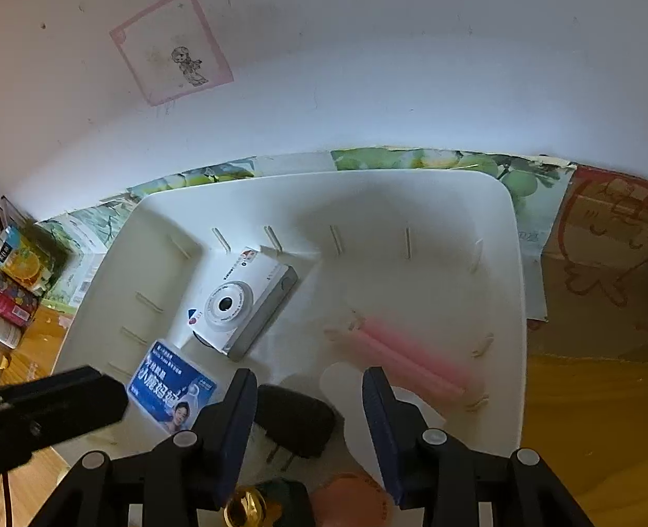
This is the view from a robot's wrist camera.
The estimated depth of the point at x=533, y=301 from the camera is 20.3 centimetres.
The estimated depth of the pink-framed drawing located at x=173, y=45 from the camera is 14.7 centimetres.
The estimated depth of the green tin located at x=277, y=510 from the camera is 13.5 centimetres.
